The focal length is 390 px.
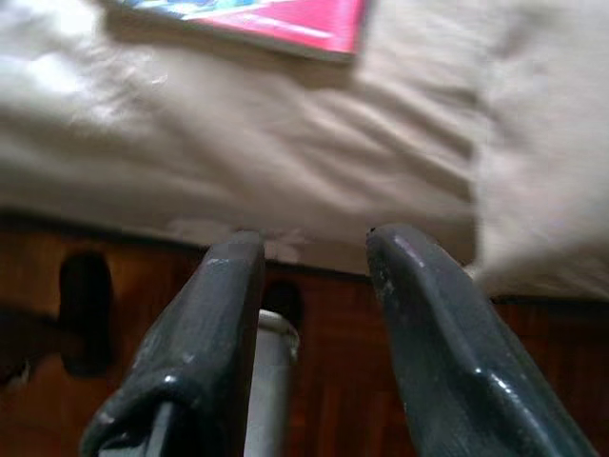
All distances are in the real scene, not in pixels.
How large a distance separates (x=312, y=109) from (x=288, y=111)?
0.01 metres

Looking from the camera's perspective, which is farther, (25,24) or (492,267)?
(25,24)

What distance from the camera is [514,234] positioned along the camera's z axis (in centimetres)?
14.6

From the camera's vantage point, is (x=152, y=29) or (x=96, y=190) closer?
(x=152, y=29)

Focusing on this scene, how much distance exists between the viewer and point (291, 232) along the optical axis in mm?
255

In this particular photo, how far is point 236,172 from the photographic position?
0.23 m

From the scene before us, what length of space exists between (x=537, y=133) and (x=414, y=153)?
0.07 m

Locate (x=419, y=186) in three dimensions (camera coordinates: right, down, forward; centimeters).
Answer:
(6.7, -2.2, 21.0)

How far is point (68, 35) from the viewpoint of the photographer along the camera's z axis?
21.2cm

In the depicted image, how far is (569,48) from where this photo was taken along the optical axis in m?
0.14

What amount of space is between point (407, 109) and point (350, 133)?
33mm

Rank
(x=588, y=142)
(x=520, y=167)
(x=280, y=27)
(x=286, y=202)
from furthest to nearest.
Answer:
(x=286, y=202) → (x=280, y=27) → (x=520, y=167) → (x=588, y=142)

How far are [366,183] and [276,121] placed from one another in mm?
62

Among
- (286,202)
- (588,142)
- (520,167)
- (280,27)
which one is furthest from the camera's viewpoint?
(286,202)

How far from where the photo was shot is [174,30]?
205 mm

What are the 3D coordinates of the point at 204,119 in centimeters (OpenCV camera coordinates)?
(-5.5, -6.0, 21.4)

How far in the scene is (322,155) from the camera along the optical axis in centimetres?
21.5

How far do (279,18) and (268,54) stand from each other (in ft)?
0.06

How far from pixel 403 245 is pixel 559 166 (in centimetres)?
9.3

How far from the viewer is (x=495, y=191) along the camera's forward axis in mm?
159

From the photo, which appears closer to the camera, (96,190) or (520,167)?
(520,167)

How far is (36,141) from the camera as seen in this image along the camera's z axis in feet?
0.73

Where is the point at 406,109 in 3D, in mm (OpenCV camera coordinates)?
(57, -62, 202)
